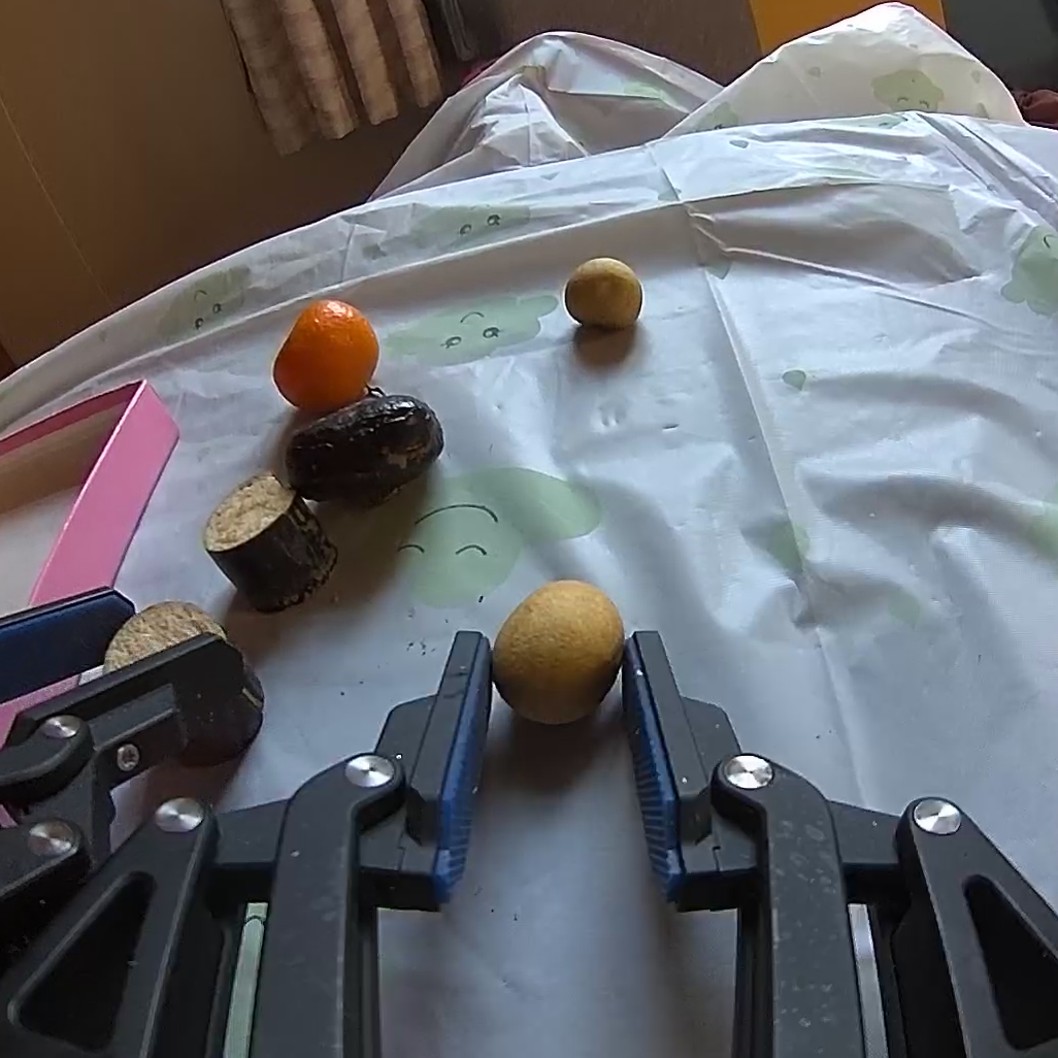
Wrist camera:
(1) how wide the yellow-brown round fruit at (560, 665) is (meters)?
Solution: 0.023 meters
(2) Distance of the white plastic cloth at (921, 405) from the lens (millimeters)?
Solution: 156 millimeters
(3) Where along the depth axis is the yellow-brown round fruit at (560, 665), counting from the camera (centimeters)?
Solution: 11.0 centimeters
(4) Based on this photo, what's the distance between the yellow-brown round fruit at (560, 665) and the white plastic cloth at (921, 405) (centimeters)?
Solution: 12.4 centimeters
